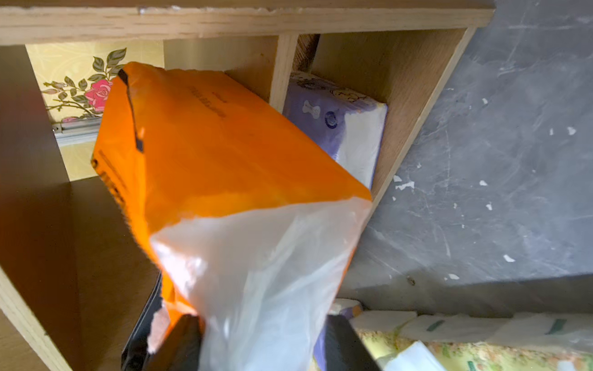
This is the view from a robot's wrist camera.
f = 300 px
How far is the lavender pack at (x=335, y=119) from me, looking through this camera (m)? 0.269 m or so.
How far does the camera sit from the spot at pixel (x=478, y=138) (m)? 0.256 m or so.
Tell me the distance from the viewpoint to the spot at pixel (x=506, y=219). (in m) Maybe 0.256 m.
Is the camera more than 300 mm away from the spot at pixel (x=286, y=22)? no
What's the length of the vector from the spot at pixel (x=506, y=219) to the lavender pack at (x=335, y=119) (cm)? Roughly 14.5 cm.
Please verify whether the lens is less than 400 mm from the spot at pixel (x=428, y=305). yes
